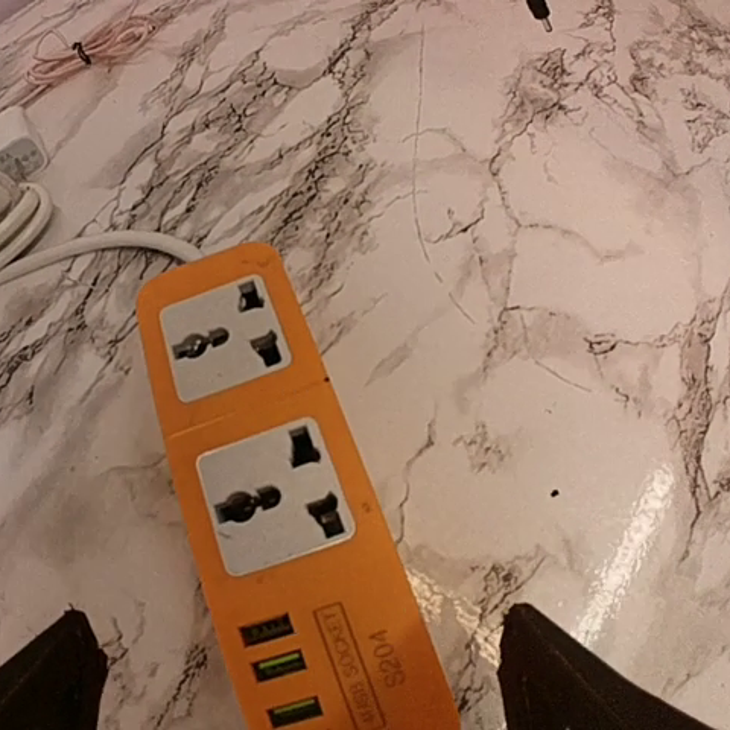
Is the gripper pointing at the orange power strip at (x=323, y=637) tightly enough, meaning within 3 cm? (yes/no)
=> yes
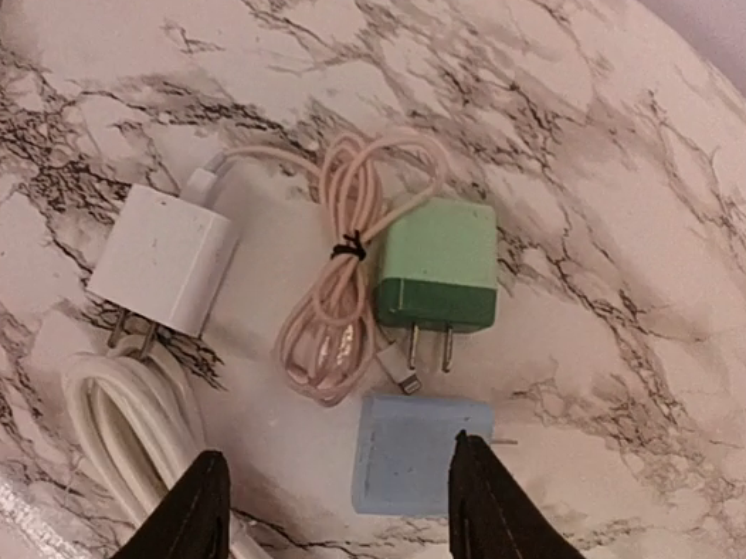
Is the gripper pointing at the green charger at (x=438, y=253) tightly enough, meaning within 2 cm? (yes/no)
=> no
